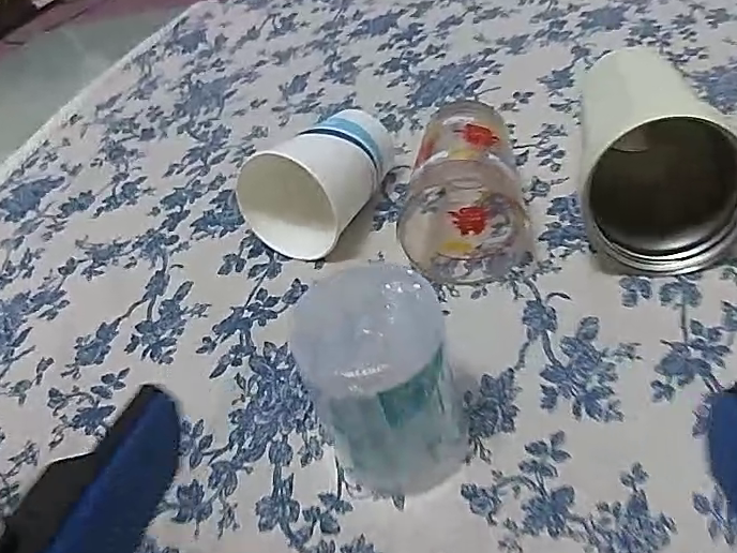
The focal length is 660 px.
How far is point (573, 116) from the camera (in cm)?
47.2
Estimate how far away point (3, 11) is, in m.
1.58
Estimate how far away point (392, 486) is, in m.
0.25
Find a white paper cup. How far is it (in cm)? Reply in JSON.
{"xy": [301, 188], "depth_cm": 36.3}
